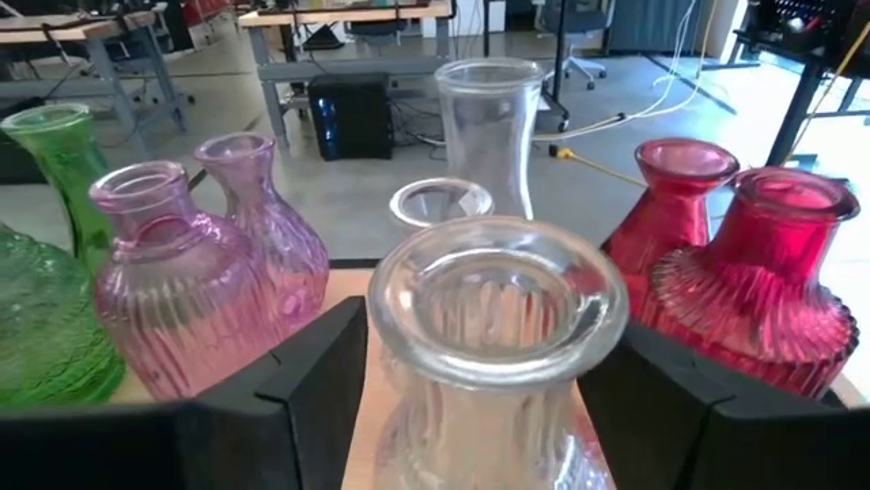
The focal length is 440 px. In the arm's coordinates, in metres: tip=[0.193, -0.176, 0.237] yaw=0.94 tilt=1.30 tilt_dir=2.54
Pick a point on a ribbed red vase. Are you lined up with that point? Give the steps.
Ribbed red vase: at (751, 311)
Where the gripper would land if lowered straight down: (476, 317)
Gap right in the picture ≈ 0.085 m
Gap up in the picture ≈ 0.019 m
Picture right, in the arm's axes = (cos(yaw), sin(yaw)) = (cos(0.94), sin(0.94)) = (0.590, 0.808)
Picture up, in the arm's axes = (-sin(yaw), cos(yaw)) = (-0.808, 0.590)
Move = gap right · picture right + gap up · picture up = 0.085 · (0.590, 0.808) + 0.019 · (-0.808, 0.590) = (0.035, 0.080) m
New position = tip + move = (0.193, -0.176) + (0.035, 0.080) = (0.228, -0.096) m
Length of the move = √(0.035² + 0.080²) = 0.087 m
Lined up (within 0.02 m)? 0.087 ≥ 0.02, so no
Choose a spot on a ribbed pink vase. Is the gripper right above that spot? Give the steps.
Ribbed pink vase: at (185, 287)
Where the gripper would land if lowered straight down: (476, 317)
Gap right in the picture ≈ -0.102 m
Gap up in the picture ≈ 0.041 m
Picture right, in the arm's axes = (cos(yaw), sin(yaw)) = (cos(0.94), sin(0.94)) = (0.590, 0.808)
Picture up, in the arm's axes = (-sin(yaw), cos(yaw)) = (-0.808, 0.590)
Move = gap right · picture right + gap up · picture up = -0.102 · (0.590, 0.808) + 0.041 · (-0.808, 0.590) = (-0.093, -0.058) m
New position = tip + move = (0.193, -0.176) + (-0.093, -0.058) = (0.100, -0.234) m
Length of the move = √((-0.093)² + (-0.058)²) = 0.110 m
Lined up (within 0.02 m)? 0.110 ≥ 0.02, so no
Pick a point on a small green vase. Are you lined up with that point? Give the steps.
Small green vase: at (52, 128)
Where the gripper would land if lowered straight down: (476, 317)
Gap right in the picture ≈ -0.194 m
Gap up in the picture ≈ 0.126 m
Picture right, in the arm's axes = (cos(yaw), sin(yaw)) = (cos(0.94), sin(0.94)) = (0.590, 0.808)
Picture up, in the arm's axes = (-sin(yaw), cos(yaw)) = (-0.808, 0.590)
Move = gap right · picture right + gap up · picture up = -0.194 · (0.590, 0.808) + 0.126 · (-0.808, 0.590) = (-0.216, -0.082) m
New position = tip + move = (0.193, -0.176) + (-0.216, -0.082) = (-0.023, -0.258) m
Length of the move = √((-0.216)² + (-0.082)²) = 0.231 m
Lined up (within 0.02 m)? 0.231 ≥ 0.02, so no
